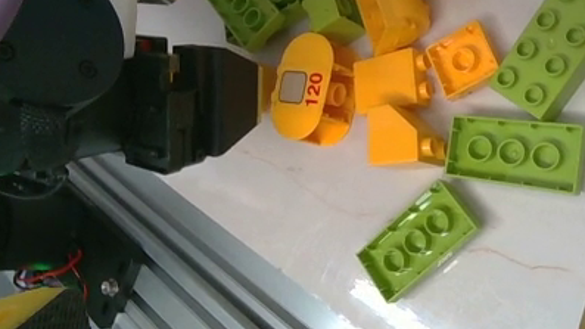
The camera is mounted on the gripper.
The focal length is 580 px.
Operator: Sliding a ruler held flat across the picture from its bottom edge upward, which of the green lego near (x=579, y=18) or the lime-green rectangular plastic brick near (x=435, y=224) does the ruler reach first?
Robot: the lime-green rectangular plastic brick
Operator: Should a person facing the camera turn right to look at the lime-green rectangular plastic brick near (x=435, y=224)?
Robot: no
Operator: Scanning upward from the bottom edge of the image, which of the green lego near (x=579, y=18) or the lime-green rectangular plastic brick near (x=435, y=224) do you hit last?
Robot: the green lego
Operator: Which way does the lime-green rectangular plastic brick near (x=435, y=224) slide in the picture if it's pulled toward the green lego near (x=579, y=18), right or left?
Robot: right
